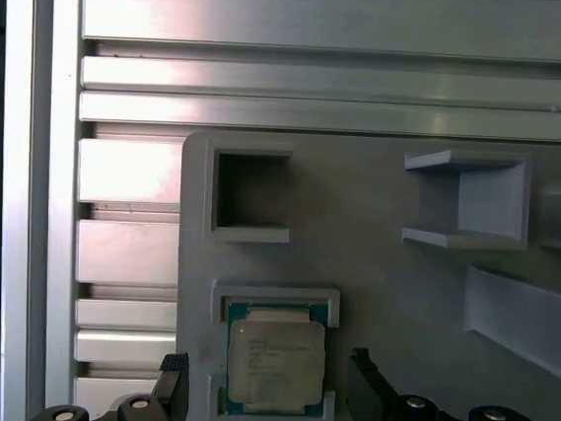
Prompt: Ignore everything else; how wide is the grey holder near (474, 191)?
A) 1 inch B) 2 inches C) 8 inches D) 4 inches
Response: B)

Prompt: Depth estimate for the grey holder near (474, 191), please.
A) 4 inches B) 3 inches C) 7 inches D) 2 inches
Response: C)

